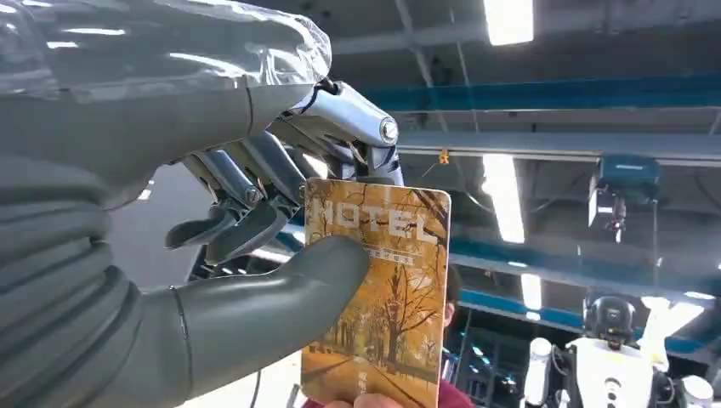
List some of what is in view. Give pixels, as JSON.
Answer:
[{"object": "card", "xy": [378, 293]}]

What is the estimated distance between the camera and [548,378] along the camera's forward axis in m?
1.807

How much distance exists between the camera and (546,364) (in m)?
1.839

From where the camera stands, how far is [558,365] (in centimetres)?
183.6
